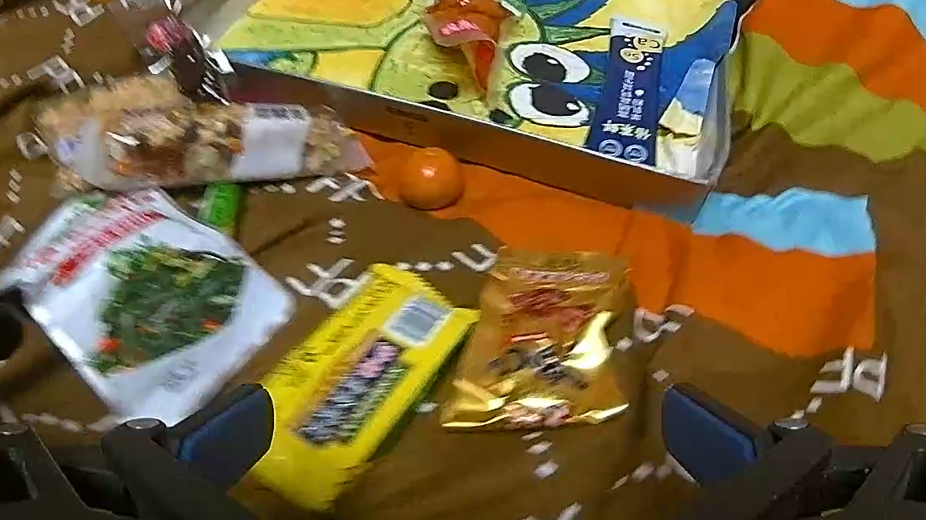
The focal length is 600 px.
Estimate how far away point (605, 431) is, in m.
0.20
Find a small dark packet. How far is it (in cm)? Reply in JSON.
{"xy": [178, 43], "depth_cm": 31.2}
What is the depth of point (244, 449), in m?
0.11
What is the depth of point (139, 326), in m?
0.20
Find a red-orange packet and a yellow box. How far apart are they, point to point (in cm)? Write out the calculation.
Red-orange packet: pixel (468, 30), depth ≈ 31.5 cm
Yellow box: pixel (363, 381), depth ≈ 20.8 cm
Gap across the image ≈ 16.9 cm
Depth gap = 31.5 − 20.8 = 10.7 cm
Straight-line distance = √(gap across the image² + depth gap²) = √(16.9² + 10.7²) = 20.0 cm
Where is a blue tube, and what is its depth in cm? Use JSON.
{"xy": [633, 91], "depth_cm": 36.1}
